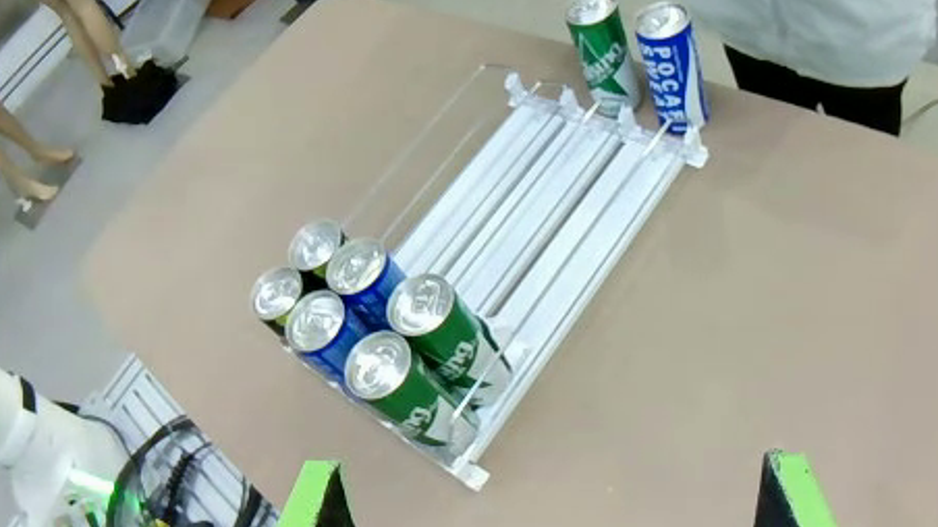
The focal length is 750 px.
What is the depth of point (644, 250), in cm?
67.4
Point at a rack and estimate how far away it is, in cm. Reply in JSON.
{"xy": [521, 193], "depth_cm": 74.5}
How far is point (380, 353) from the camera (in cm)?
50.8
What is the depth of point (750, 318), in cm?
60.7
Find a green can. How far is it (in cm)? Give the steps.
Pixel: (426, 310)
Edge pixels: (428, 359), (475, 315)
Size in pixels = sqrt((475 - 428)^2 + (359 - 315)^2) = 64 px
Real size: about 4.8 cm
Distance = focal length * real size / size in pixels = 750 * 4.8 / 64 = 56.2 cm
